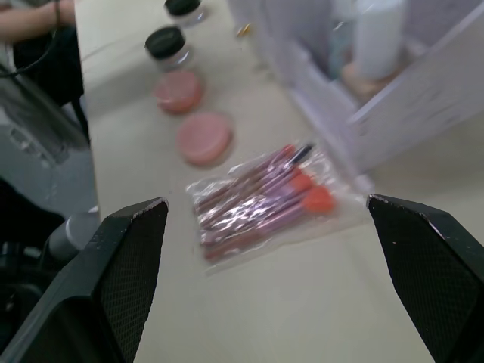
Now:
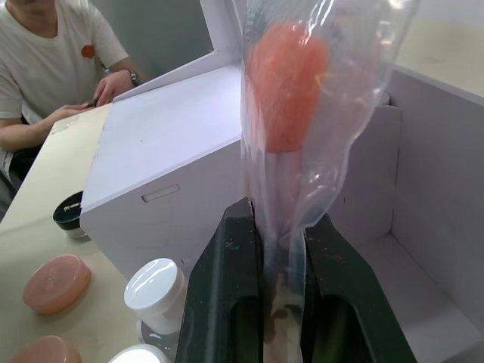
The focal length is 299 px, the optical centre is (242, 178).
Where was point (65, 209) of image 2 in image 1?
[153, 44]
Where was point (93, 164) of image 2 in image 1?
out of view
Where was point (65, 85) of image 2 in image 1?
out of view
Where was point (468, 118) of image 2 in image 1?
out of view
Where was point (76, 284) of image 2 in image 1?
[195, 89]
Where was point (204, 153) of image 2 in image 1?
out of view
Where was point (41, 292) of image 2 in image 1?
[169, 98]
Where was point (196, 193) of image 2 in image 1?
out of view
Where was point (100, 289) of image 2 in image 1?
[213, 92]
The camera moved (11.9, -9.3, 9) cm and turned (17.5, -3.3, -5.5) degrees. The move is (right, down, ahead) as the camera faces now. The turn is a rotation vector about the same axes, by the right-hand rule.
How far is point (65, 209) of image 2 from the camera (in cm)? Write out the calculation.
In image 1: (153, 44)
Lens distortion: small
With the camera's turn undone = (153, 44) rotated by (-17.5, 3.3, 5.5) degrees = (186, 138)
Parallax in x = 186 - 65 = 121 px
Pixels from centre = 186 - 242 = -56 px
Depth = (focal length * move right - pixels from centre * move ahead) / parallax = (299 * 11.9 - (-56) * 9) / 121 = (3558.1 - (-504)) / 121 = 4062.1 / 121 = 33.6 cm
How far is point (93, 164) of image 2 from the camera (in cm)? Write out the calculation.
In image 1: out of view, so can't triangulate
Estimated depth: about 18.9 cm
